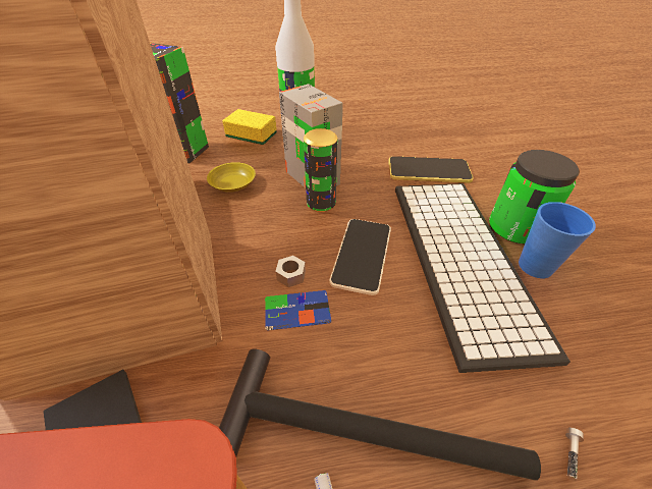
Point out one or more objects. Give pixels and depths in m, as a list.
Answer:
- hammer (364,427): 0.347 m
- can (320,168): 0.556 m
- jar (531,192): 0.499 m
- cup (552,241): 0.461 m

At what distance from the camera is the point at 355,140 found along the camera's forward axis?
0.81 metres

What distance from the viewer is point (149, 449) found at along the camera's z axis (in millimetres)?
185

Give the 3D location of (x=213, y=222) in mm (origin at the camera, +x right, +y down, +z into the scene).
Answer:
(-193, -37, 602)

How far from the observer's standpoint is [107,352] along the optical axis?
0.39m

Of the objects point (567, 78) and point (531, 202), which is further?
point (567, 78)

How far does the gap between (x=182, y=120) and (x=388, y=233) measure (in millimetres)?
455

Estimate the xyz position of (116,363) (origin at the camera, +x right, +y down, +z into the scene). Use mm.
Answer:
(-239, 136, 403)

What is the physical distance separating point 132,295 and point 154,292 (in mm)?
19

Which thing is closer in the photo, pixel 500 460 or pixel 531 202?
pixel 500 460

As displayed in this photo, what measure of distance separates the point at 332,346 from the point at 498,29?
64.38 inches

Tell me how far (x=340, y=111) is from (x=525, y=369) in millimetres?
451

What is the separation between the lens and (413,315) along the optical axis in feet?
1.54

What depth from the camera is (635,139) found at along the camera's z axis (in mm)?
811

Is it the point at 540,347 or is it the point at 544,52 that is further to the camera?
the point at 544,52

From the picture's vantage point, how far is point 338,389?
1.308 ft

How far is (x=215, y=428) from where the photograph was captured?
0.633 feet

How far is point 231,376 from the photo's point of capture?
1.344ft
